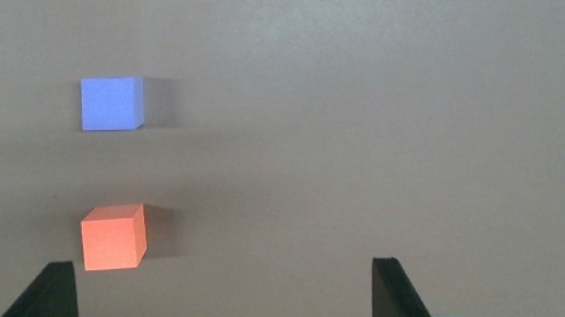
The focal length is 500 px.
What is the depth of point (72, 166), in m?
0.65
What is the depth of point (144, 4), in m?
0.64
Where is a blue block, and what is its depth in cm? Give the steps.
Pixel: (112, 101)
Edge pixels: (82, 104), (143, 104)
Size in the image = 143 - 82 = 61 px
True size ~ 6.9 cm
Distance = focal length * true size / size in the image = 500 * 6.9 / 61 = 56.6 cm
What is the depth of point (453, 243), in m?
0.66
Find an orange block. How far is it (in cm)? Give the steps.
Pixel: (114, 242)
Edge pixels: (111, 207), (116, 268)
Size in the image = sqrt((116 - 111)**2 + (268 - 207)**2) = 61 px
True size ~ 7.2 cm
Distance = focal length * true size / size in the image = 500 * 7.2 / 61 = 59.0 cm
